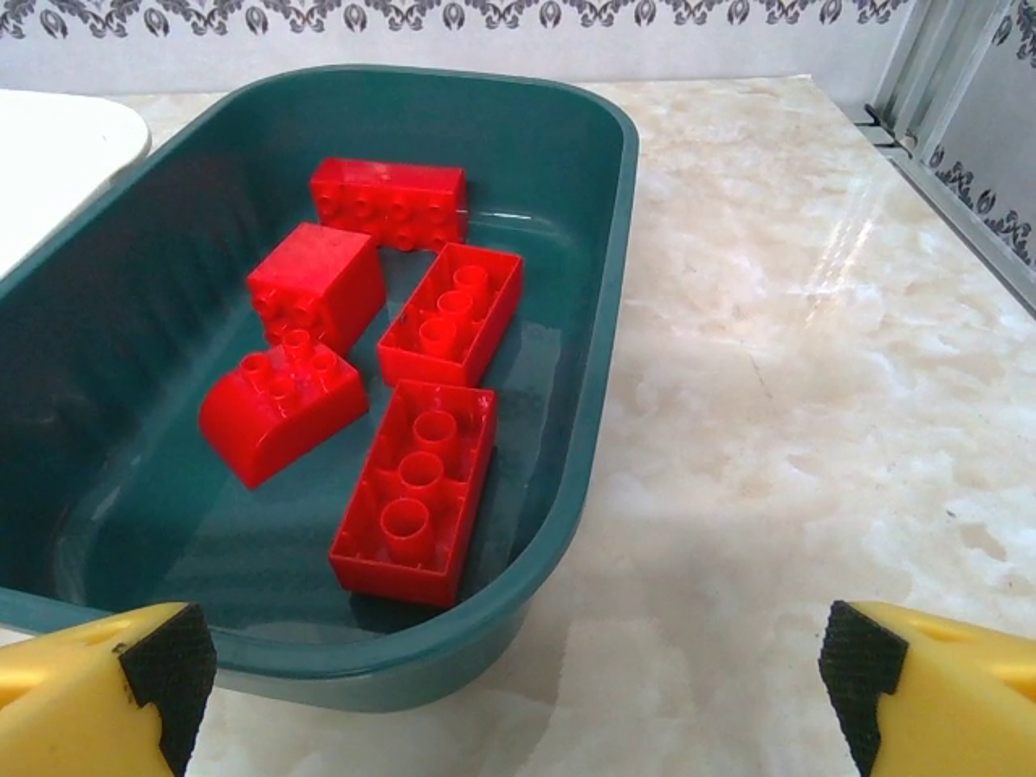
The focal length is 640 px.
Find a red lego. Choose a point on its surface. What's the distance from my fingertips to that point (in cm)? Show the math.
Where the fingertips would meet: at (522, 635), depth ≈ 9.3 cm
Red lego: at (405, 533), depth ≈ 17.6 cm
Ahead = object depth - fingertip depth = 17.6 - 9.3 = 8.3 cm
Right of the fingertips ≈ -3.2 cm
Down from the fingertips ≈ 0.3 cm
Straight-line distance = √(ahead² + right² + down²) = √(8.3² + (-3.2)² + 0.3²) = 8.9 cm
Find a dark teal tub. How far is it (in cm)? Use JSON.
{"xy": [127, 314], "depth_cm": 20.7}
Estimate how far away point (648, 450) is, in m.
0.22
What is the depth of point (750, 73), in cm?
42.9
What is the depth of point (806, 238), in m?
0.30
